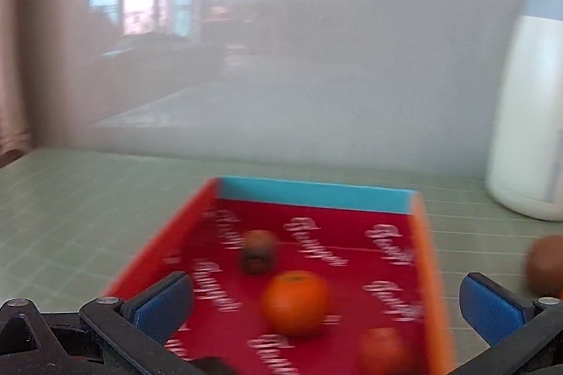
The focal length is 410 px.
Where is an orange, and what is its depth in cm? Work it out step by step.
Pixel: (296, 299)
Opposite edges: (261, 303), (329, 303)
Span in pixels = 329 − 261 = 68 px
Physical span ≈ 4.1 cm
Distance = focal length × physical span / span in pixels = 410 × 4.1 / 68 = 24.7 cm
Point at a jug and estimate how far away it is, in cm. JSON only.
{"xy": [556, 85], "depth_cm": 34.8}
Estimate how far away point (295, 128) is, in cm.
53.7
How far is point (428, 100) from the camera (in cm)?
49.8
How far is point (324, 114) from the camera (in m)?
0.525
